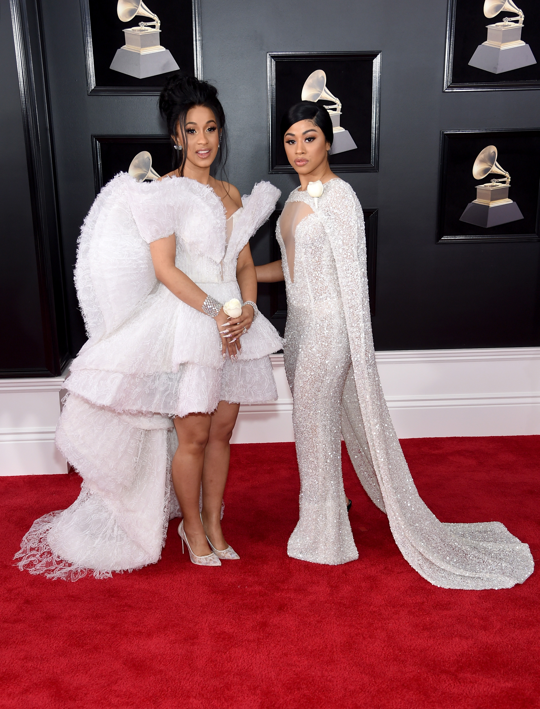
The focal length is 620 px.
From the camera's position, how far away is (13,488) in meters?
3.12

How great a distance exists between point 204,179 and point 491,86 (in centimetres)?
189

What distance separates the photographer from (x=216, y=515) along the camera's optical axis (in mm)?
2547

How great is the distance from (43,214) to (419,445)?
240cm

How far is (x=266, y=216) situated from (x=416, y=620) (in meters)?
1.57

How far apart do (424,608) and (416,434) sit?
1.62m

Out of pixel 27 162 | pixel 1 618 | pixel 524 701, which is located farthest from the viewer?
pixel 27 162

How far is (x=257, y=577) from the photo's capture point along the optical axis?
93.6 inches

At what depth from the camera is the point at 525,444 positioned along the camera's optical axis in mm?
3578

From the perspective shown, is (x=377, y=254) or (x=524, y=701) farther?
(x=377, y=254)

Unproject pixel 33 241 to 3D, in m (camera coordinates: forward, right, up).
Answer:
(3.07, -1.17, 0.56)

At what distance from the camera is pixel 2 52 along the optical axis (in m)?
2.86

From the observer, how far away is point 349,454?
2738mm

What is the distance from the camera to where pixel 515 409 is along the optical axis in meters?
3.69

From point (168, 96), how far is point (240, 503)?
1.83m

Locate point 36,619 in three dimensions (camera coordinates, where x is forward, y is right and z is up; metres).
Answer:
(2.14, -0.81, -0.92)

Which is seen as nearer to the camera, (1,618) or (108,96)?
(1,618)

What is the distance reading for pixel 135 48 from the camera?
3086mm

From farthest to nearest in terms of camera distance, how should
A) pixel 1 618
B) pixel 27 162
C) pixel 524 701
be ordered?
pixel 27 162 → pixel 1 618 → pixel 524 701

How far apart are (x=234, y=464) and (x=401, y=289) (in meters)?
1.36

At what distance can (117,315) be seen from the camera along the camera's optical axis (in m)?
2.25

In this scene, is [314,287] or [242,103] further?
[242,103]

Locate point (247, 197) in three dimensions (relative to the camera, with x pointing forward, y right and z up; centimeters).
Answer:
(246, -9, 62)
